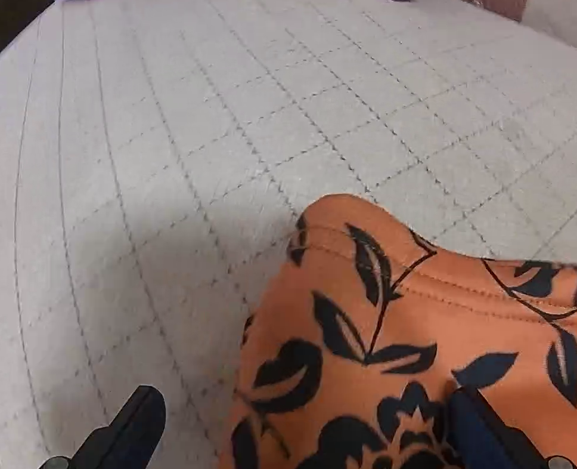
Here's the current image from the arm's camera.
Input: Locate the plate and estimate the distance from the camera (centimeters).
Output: I can't tell, because I don't see any plate.
Input: How far does the camera sit from the quilted beige mattress @ column 184, row 146?
Output: 18.1 centimetres
